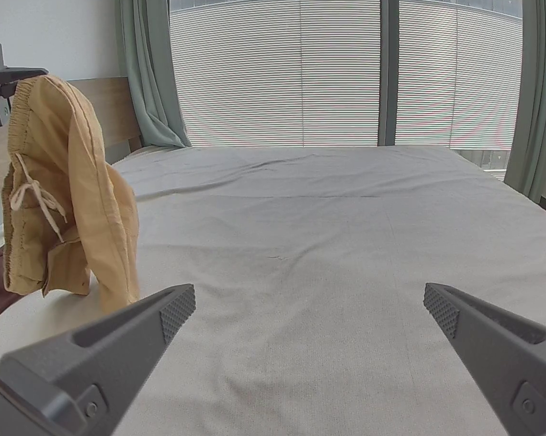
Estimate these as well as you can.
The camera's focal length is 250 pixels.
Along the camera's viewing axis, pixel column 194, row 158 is four feet out.
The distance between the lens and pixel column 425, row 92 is four feet.
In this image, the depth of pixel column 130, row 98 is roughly five feet.
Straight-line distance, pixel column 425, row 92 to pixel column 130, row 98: six feet.
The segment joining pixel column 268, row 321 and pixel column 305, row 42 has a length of five feet.
